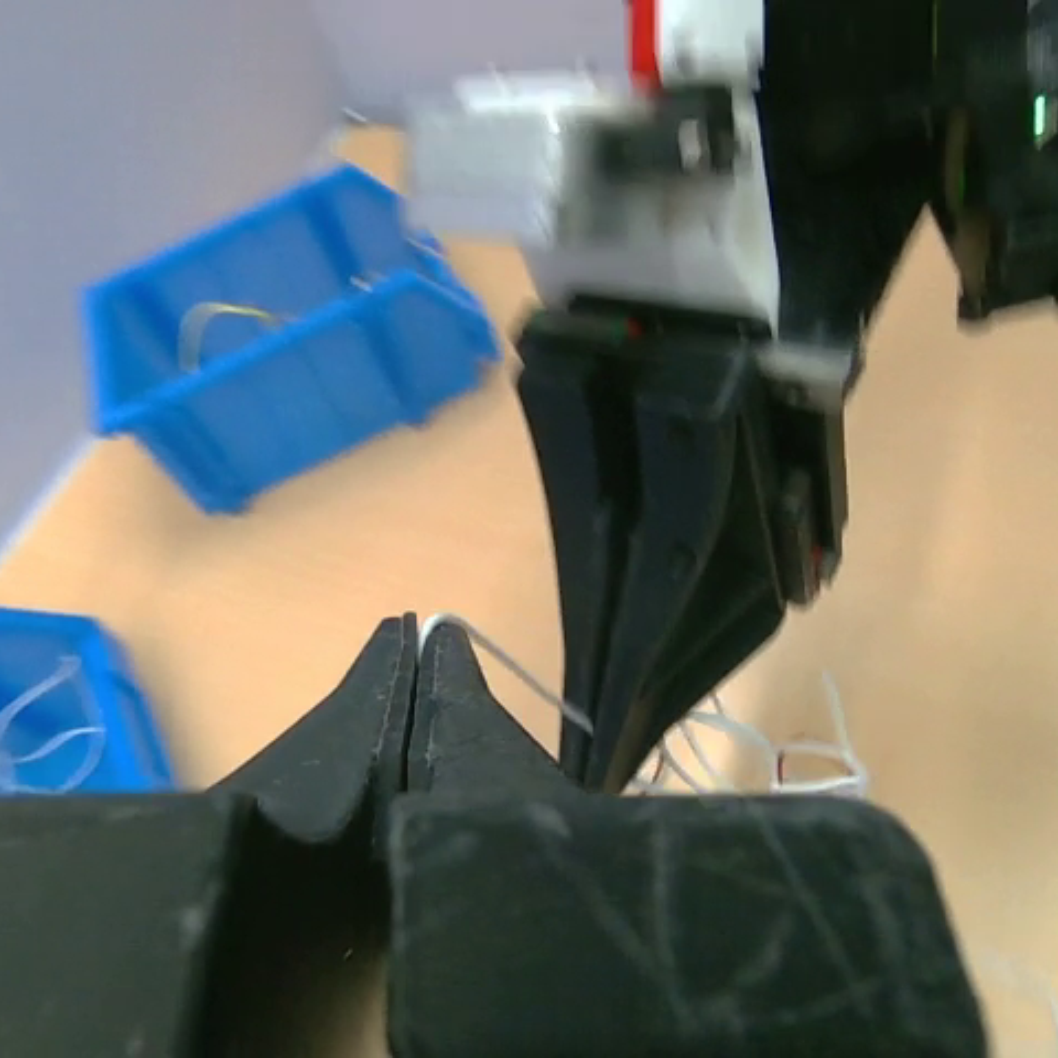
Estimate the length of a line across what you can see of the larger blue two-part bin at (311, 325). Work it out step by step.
Actual span ≈ 17.3 cm
Opposite edges: (220, 227), (333, 454)
Span in pixels = √((333 − 220)² + (454 − 227)²) = 254 px
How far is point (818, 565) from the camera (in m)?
0.23
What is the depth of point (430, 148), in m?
0.16
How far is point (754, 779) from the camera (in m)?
0.40
